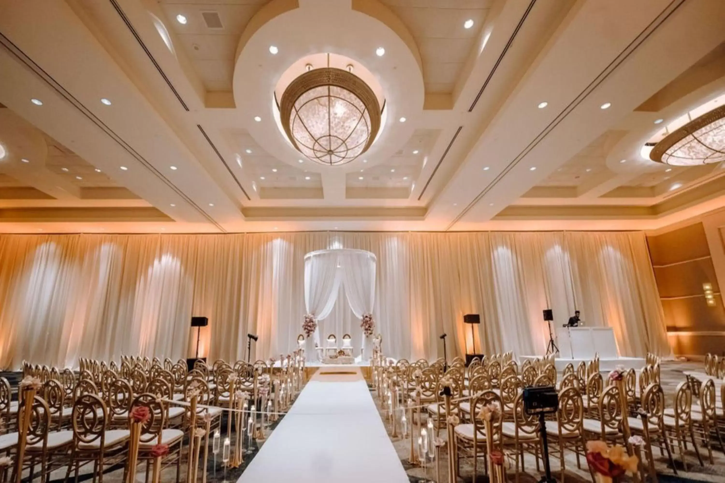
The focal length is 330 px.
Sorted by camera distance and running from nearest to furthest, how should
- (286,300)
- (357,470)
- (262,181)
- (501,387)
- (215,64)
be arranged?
(357,470) < (501,387) < (215,64) < (262,181) < (286,300)

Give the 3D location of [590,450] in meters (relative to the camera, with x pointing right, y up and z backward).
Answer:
(1.05, -0.96, -1.54)

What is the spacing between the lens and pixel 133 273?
11.9m

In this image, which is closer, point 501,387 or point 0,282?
point 501,387

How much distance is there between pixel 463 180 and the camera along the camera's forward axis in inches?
324

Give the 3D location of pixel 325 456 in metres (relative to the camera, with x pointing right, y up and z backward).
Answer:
(-0.37, -2.15, -3.35)

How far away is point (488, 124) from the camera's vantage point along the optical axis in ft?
20.7

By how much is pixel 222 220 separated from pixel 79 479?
826cm

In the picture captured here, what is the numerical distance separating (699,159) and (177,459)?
9.95 metres

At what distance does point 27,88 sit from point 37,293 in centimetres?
1011

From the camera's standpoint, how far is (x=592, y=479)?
3.28 m

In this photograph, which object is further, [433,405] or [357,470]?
[433,405]

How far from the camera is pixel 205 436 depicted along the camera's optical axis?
3.63 m

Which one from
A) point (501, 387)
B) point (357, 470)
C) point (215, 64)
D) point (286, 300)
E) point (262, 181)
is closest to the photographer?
point (357, 470)

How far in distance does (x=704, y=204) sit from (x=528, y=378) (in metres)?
10.0

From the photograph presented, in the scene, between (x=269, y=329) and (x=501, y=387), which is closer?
(x=501, y=387)

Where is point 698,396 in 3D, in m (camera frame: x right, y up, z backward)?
(5.00, -2.31, -4.98)

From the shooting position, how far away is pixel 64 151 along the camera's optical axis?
7.71 metres

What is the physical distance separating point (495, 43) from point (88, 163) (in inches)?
374

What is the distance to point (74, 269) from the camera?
11.8 metres

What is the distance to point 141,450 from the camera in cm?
327

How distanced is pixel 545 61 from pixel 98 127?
23.4ft

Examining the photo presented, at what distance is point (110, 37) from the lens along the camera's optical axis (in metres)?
4.43
